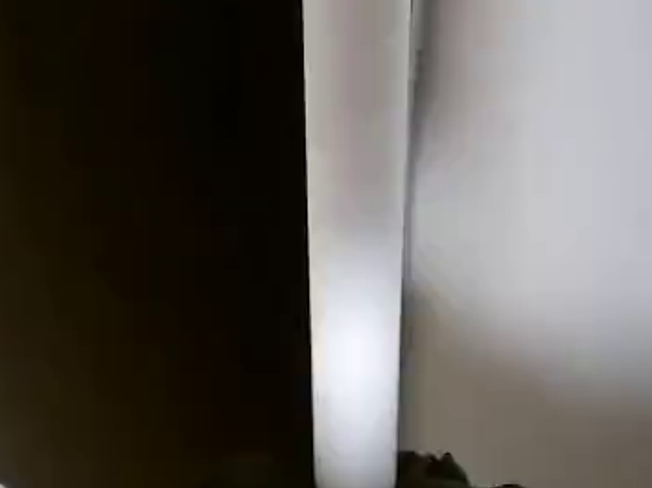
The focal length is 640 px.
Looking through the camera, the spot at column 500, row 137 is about 13.4 centimetres away.
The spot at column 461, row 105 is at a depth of 13.5 centimetres.
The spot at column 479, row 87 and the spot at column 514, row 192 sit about 2.3 centimetres from each other.
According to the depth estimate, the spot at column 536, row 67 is 12.5 centimetres from the camera.
